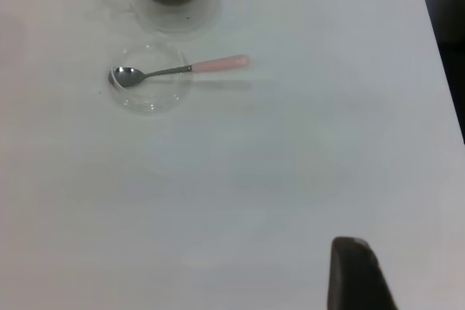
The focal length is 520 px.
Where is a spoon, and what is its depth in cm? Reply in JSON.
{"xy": [128, 76], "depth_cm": 55.3}
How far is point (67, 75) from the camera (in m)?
0.56
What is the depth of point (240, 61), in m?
0.57
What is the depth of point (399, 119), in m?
0.54
